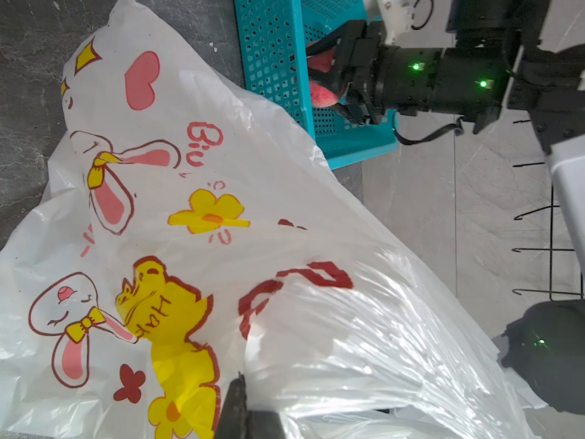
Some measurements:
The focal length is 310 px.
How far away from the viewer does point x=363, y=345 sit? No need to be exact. 10 cm
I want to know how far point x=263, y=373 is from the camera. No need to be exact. 9 cm
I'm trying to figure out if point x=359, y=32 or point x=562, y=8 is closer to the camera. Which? Point x=359, y=32
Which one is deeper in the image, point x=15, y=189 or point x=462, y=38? Point x=462, y=38
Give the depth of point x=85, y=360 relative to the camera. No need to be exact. 18 cm
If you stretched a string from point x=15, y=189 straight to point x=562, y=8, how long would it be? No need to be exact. 86 cm
